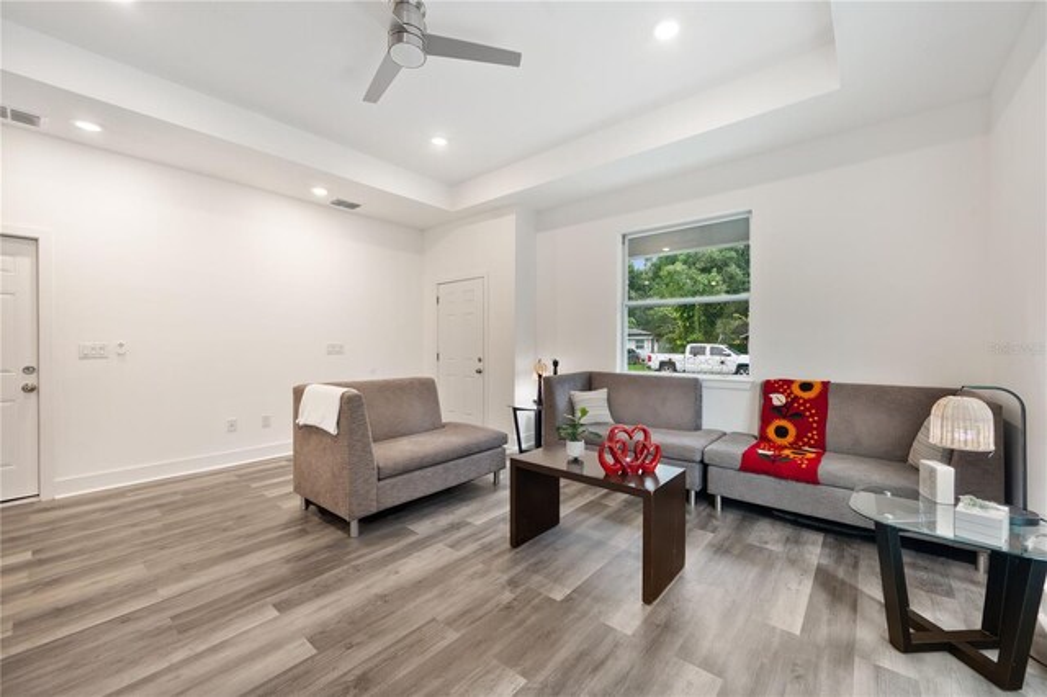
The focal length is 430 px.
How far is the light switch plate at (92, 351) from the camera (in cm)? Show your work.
Endpoints: (78, 351), (110, 350)
Actual size ≈ 26.3 cm
Size in the image = √((110 - 78)² + (351 - 350)²) = 32 px
Depth = focal length × actual size / size in the image = 430 × 26.3 / 32 = 353.4 cm
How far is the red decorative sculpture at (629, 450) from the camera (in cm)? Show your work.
Endpoints: (598, 451), (661, 451)
Actual size ≈ 34.8 cm
Size in the image = 661 - 598 = 63 px
Depth = focal length × actual size / size in the image = 430 × 34.8 / 63 = 237.5 cm
